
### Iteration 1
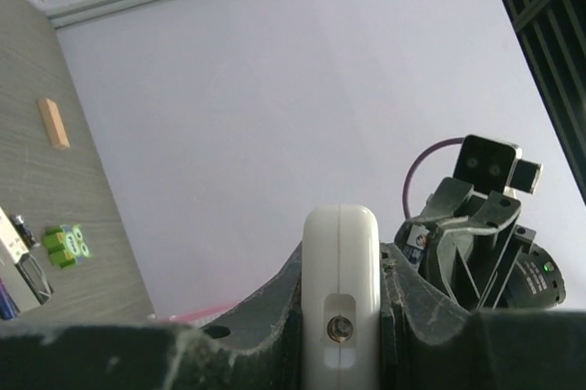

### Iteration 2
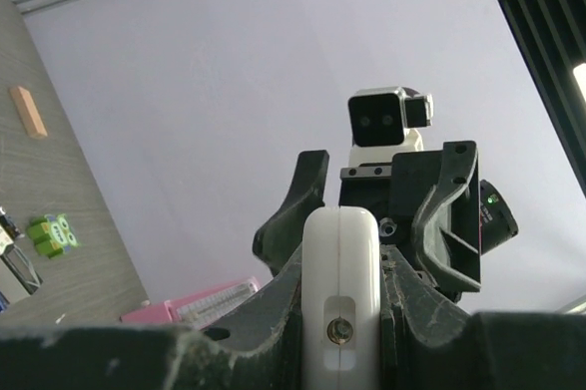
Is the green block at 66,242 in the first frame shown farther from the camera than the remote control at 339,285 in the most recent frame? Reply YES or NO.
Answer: YES.
